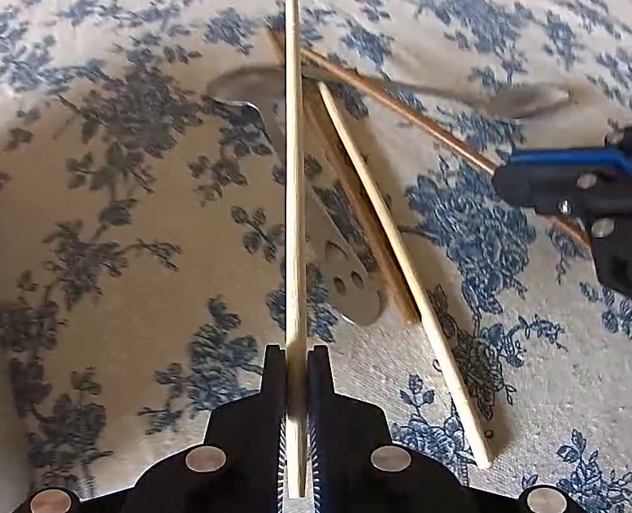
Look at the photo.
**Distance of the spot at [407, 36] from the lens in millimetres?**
281

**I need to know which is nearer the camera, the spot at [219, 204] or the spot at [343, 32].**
spot at [219, 204]

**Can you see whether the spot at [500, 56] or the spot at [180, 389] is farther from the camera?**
spot at [500, 56]

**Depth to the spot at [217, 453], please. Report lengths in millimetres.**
82

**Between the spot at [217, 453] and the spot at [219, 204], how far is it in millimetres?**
139

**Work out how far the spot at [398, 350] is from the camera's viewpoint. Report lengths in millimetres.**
171

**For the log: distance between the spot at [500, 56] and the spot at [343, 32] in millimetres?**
97

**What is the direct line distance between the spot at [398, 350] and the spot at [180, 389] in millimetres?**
76

